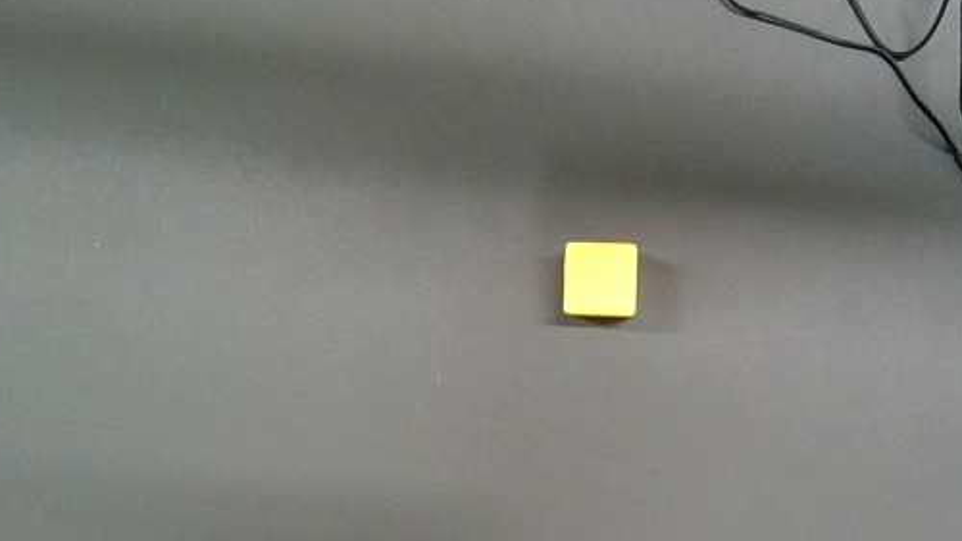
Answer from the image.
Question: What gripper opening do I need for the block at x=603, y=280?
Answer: 5.5 cm.

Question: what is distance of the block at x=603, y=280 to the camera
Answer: 52.1 cm.

